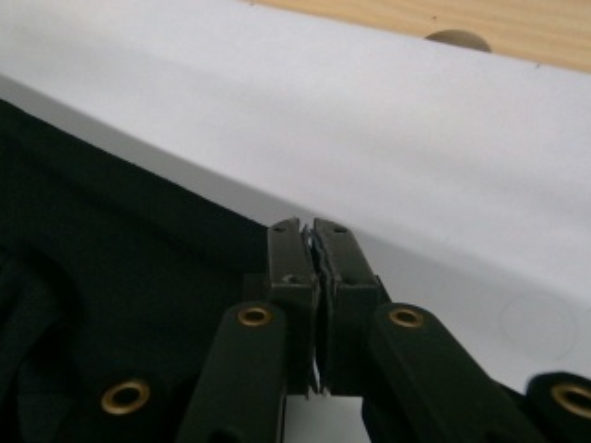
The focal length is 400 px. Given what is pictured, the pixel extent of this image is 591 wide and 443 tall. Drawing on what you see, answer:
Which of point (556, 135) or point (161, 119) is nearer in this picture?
point (556, 135)

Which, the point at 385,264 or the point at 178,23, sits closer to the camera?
the point at 385,264

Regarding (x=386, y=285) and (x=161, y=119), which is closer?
(x=386, y=285)

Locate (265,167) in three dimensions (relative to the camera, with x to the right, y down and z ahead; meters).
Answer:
(-0.018, -0.032, 0.239)

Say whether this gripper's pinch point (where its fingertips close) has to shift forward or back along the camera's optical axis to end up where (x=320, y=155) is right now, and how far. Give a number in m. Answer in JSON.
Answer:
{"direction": "forward", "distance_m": 0.124}

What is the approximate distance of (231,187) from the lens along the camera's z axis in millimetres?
237

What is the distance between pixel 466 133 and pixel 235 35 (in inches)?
6.86

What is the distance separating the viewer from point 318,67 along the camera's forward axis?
265mm

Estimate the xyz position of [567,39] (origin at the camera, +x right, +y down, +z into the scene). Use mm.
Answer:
(172, -115, 266)

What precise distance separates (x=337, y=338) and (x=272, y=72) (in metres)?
0.23

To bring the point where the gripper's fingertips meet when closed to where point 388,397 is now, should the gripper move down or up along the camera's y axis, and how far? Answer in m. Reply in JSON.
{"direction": "down", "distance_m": 0.020}

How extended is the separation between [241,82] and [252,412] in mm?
252

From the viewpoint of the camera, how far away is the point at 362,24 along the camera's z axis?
0.30 meters

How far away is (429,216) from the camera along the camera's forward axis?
0.21 meters

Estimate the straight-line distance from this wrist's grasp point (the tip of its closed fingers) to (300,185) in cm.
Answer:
12.1

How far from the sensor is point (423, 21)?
0.968ft

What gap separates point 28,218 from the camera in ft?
0.75

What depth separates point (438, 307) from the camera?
193 millimetres

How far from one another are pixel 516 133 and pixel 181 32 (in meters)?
0.24

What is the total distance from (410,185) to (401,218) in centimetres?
2.0

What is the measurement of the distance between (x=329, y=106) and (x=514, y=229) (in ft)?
0.41

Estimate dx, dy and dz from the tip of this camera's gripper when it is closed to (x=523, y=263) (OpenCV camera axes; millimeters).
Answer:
(106, 13, 82)

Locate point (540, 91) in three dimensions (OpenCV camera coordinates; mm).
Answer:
(135, -72, 231)

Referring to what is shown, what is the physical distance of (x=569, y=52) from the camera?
26.1cm

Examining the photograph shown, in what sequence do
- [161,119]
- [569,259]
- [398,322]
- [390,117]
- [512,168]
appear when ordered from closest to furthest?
[398,322] < [569,259] < [512,168] < [390,117] < [161,119]

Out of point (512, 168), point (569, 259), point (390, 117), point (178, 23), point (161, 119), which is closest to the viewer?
point (569, 259)

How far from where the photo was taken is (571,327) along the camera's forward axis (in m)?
0.18
